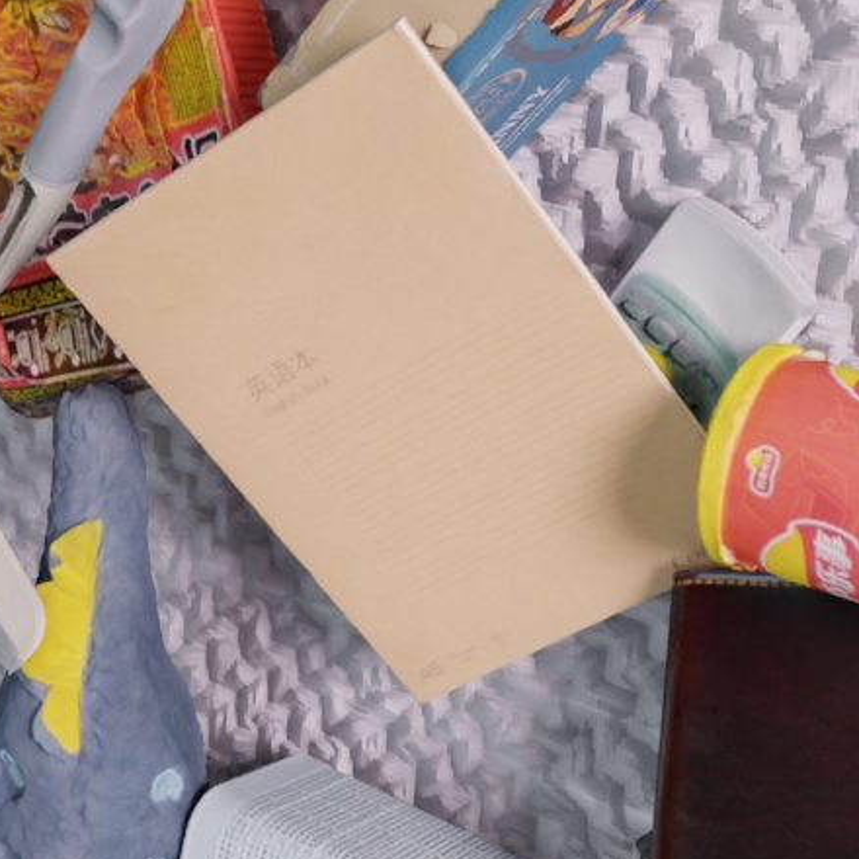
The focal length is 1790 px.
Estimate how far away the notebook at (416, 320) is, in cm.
58.8
